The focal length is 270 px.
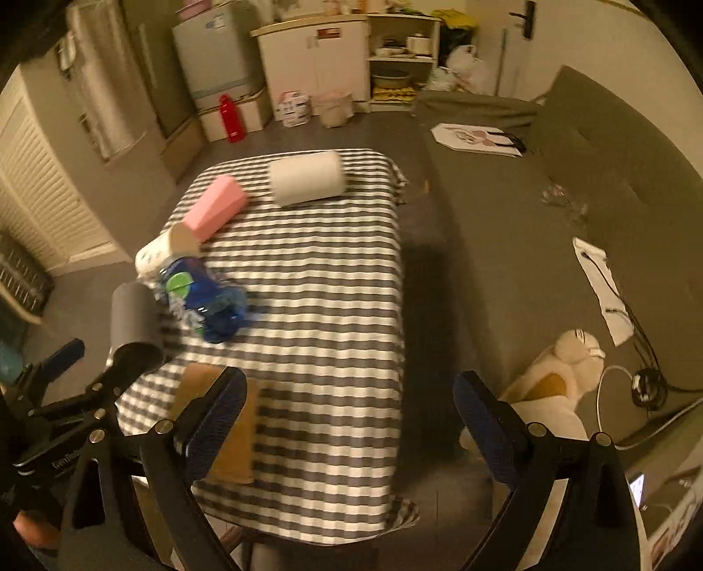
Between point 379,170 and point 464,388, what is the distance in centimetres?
40.3

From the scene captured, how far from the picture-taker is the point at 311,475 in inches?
7.97

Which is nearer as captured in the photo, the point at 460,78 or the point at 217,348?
the point at 217,348

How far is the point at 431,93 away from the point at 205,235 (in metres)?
1.002

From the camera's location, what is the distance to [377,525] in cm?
17.4

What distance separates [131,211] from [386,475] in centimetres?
153.9

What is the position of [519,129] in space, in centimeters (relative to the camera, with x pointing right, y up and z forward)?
(71.5, 70.7, 83.2)

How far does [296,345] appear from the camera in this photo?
0.886 ft

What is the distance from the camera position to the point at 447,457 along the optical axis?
607 mm

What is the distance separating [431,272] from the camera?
35.86 inches

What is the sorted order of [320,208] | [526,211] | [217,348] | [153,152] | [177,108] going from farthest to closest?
[177,108]
[153,152]
[526,211]
[320,208]
[217,348]

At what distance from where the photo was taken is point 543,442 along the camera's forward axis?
58 mm

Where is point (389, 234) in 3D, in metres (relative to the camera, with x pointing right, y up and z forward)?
(0.049, 0.077, 0.342)

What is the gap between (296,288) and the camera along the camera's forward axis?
1.005 feet

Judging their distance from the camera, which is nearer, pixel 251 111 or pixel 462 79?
pixel 462 79

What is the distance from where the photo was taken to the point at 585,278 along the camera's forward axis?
0.509 m

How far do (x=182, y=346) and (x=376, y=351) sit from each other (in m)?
0.227
